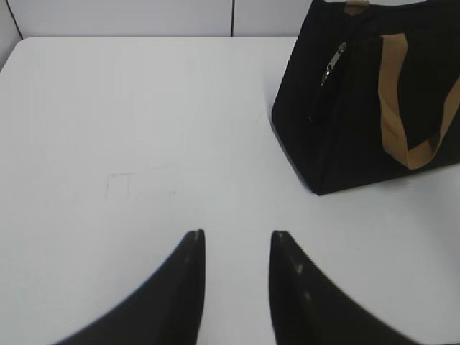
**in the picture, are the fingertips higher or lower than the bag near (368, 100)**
lower

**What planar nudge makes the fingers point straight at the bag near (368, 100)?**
right by 12.6 centimetres / up by 0.9 centimetres

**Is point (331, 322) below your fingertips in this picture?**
yes

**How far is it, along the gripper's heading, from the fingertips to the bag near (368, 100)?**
23.5 centimetres

